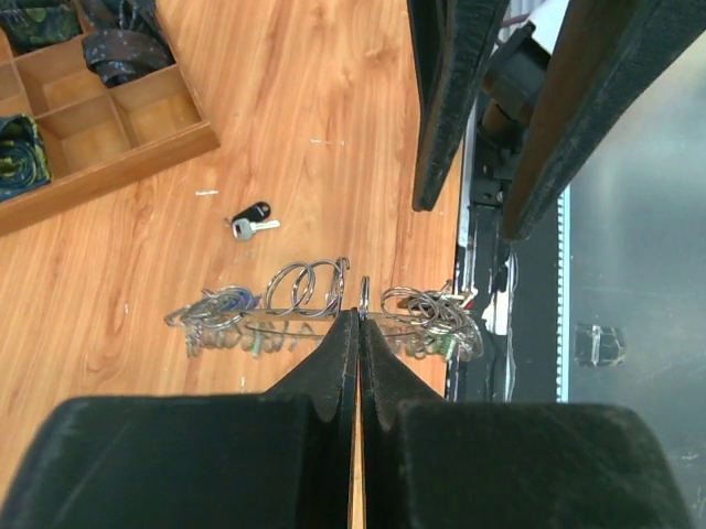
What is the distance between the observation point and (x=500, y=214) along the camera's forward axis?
19.93 inches

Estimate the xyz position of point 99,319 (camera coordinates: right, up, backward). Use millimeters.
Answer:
(-282, -55, -462)

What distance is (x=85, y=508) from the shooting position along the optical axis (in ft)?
0.097

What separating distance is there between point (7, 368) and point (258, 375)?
264mm

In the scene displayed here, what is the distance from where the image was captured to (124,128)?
474 millimetres

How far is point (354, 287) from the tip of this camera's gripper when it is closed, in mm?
330

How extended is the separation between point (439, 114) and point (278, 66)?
0.516 metres

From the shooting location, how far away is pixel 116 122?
0.512 meters

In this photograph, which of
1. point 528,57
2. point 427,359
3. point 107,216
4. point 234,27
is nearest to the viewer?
point 528,57

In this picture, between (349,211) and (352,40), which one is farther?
(352,40)

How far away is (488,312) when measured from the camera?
18.72 inches

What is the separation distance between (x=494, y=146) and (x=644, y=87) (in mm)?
453

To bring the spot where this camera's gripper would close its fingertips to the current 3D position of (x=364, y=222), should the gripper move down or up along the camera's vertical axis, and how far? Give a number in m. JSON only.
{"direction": "up", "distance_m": 0.072}

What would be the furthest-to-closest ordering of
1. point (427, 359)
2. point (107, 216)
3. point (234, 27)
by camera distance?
point (234, 27), point (107, 216), point (427, 359)

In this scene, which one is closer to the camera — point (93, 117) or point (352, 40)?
point (93, 117)

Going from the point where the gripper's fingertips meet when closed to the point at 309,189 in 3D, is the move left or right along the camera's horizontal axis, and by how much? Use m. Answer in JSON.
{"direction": "left", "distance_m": 0.058}

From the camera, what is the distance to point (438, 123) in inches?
3.93

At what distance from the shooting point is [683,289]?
487 mm

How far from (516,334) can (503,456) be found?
0.469 m

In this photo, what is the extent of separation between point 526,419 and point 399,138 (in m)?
0.523

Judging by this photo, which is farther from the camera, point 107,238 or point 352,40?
point 352,40

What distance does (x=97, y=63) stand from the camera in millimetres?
450

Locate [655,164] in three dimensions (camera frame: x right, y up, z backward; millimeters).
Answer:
(366, 128, -526)

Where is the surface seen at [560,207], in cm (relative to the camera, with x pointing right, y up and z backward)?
(23.8, 7.2, -50.8)

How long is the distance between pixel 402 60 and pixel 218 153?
0.863 ft

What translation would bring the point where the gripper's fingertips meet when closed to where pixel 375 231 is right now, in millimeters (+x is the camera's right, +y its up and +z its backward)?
(19, 60, -346)

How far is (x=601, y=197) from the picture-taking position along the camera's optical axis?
20.20 inches
